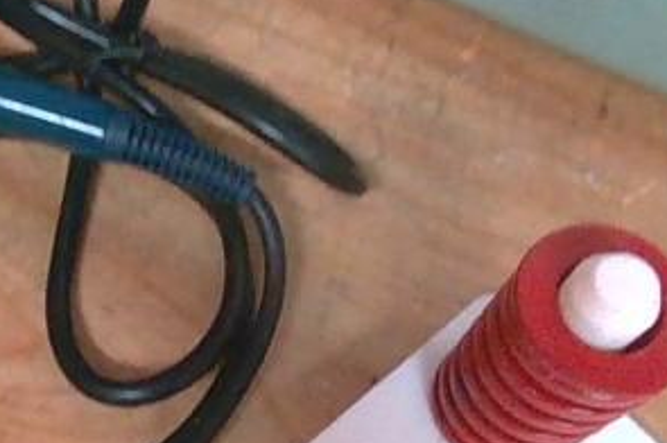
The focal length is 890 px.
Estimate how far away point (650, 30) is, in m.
0.209
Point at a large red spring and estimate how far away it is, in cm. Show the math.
Position in the image: (525, 389)
Opposite edges: (513, 276), (606, 423)
Apparent size = sqrt((606 - 513)^2 + (423 - 276)^2) = 174 px
True size: about 2.8 cm
Depth = focal length * true size / apparent size = 890 * 2.8 / 174 = 14.3 cm
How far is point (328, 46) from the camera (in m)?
0.239
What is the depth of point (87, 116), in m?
0.186
